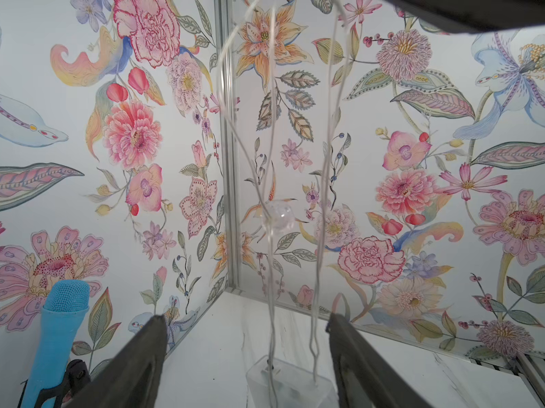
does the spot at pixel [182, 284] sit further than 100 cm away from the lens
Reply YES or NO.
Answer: NO.
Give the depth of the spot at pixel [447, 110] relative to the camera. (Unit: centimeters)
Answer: 52.9 cm.
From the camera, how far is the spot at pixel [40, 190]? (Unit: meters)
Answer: 0.282 m.
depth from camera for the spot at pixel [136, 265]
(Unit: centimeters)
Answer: 43.8 cm.
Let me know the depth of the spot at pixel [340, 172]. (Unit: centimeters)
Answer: 63.1 cm.
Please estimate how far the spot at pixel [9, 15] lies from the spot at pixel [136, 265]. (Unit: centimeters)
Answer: 38.9 cm.
